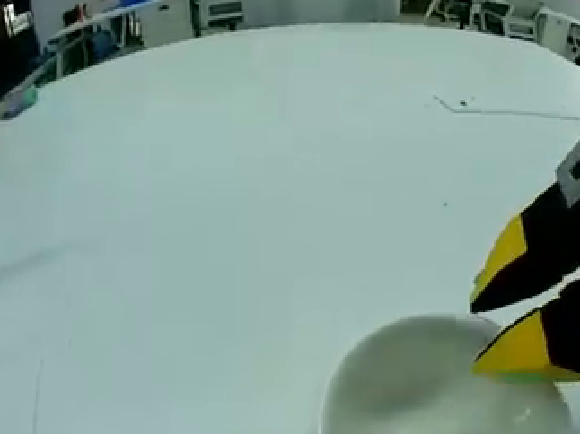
Along the optical axis, point (514, 103) lies beyond point (18, 257) by 209 mm.
The depth of the white table at (205, 223) is 308 mm.
Relative to the camera, point (530, 133) sits at a depth of 428 mm.
